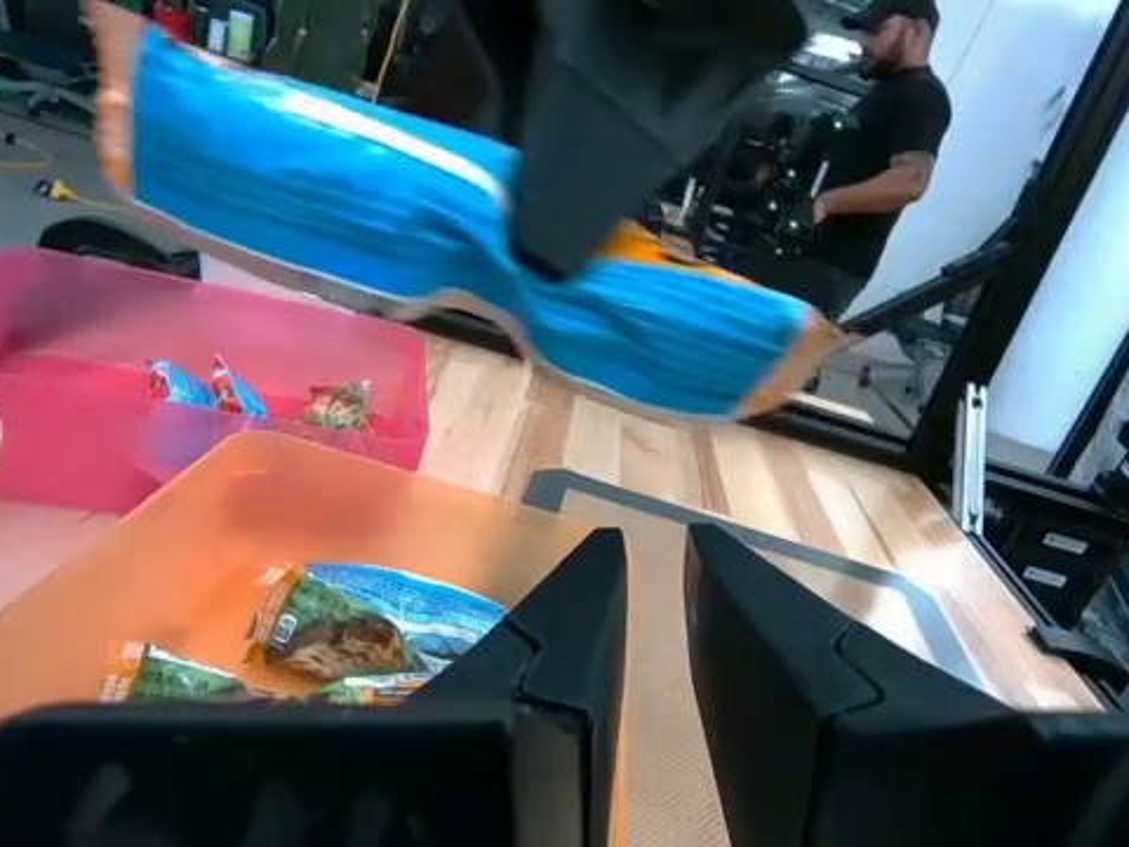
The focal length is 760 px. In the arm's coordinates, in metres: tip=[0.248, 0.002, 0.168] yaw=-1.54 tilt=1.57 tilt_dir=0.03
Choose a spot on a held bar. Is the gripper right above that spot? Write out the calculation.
Held bar: at (424, 198)
Going straight down, the gripper lands: below the picture
Offset right in the picture ~ -0.047 m
Offset up in the picture ~ 0.021 m
Picture right, in the arm's axes = (cos(yaw), sin(yaw)) = (cos(-1.54), sin(-1.54)) = (0.031, -1.000)
Picture up, in the arm's axes = (-sin(yaw), cos(yaw)) = (1.000, 0.031)
Move = offset right * picture right + offset up * picture up = -0.047 * (0.031, -1.000) + 0.021 * (1.000, 0.031) = (0.020, 0.048) m
New position = tip + move = (0.248, 0.002) + (0.020, 0.048) = (0.268, 0.050) m
Length of the move = sqrt(0.020**2 + 0.048**2) = 0.052 m
Lined up (within 0.02 m)? 0.052 >= 0.02, so no
